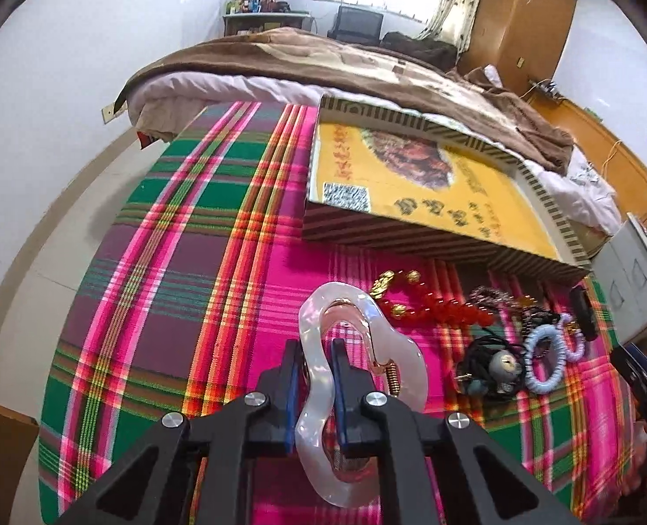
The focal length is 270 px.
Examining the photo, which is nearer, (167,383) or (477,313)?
(167,383)

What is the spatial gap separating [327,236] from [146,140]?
0.819 meters

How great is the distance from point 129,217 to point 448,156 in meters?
0.372

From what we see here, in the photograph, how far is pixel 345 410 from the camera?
2.91 inches

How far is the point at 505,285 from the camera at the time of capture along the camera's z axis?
0.198m

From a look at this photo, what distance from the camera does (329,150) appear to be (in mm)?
268

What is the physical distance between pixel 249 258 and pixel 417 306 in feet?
0.374

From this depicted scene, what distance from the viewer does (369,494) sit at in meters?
0.066

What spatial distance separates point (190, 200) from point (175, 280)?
0.078 m

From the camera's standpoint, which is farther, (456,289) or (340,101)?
(340,101)

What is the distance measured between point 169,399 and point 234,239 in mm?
111

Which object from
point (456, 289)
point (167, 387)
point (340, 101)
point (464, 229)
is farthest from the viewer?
point (340, 101)

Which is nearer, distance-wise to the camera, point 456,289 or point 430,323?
point 430,323

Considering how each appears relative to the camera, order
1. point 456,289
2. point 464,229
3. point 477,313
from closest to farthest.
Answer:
point 477,313 → point 456,289 → point 464,229

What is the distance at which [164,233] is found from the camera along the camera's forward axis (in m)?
0.171

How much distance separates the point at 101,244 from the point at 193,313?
0.352 ft

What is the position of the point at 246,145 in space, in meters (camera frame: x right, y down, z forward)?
(-0.081, -0.125, 0.259)

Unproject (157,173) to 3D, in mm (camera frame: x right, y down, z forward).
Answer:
(-158, -88, 214)

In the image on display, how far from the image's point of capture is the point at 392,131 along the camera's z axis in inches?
13.03

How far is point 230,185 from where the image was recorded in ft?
0.702

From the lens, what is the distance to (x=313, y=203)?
16.0 cm

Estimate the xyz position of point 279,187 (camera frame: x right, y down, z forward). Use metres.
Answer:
(-0.037, -0.064, 0.221)

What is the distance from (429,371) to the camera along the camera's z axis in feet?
0.464
